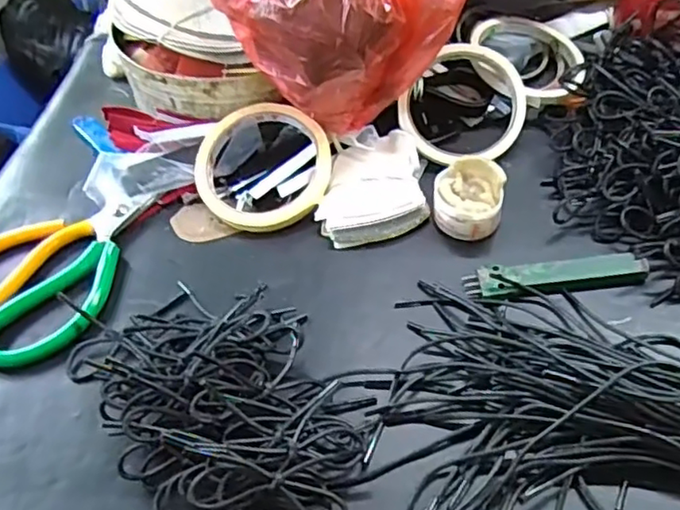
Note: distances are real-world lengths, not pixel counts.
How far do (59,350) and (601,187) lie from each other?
1.145 feet

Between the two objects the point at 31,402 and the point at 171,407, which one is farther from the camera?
the point at 31,402

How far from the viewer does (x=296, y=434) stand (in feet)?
1.039

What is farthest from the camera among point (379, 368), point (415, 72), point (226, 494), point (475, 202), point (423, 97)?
point (423, 97)

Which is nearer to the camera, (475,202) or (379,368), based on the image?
(379,368)

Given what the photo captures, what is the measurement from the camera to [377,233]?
0.417m

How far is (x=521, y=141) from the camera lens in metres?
0.467

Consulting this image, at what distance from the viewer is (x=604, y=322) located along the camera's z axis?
36.6 cm

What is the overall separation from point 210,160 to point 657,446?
1.079 ft

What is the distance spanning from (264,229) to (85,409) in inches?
6.05

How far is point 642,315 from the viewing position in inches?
14.47

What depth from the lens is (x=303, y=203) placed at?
0.435 meters

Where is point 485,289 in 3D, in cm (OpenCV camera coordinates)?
(8.8, 2.1, 37.9)

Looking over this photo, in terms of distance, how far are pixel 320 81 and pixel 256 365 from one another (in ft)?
0.629

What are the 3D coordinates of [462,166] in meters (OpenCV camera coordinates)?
(0.081, -0.058, 0.416)

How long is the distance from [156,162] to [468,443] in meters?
0.286

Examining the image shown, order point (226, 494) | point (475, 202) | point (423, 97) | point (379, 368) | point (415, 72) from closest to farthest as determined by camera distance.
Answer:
point (226, 494), point (379, 368), point (475, 202), point (415, 72), point (423, 97)

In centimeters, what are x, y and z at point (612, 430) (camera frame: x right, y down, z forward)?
(13.3, 8.6, 30.5)

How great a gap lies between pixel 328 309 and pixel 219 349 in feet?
0.245

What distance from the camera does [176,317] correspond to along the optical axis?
1.270 feet

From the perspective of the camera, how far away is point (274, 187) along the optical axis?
44.1 centimetres

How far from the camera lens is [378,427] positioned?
0.336 metres
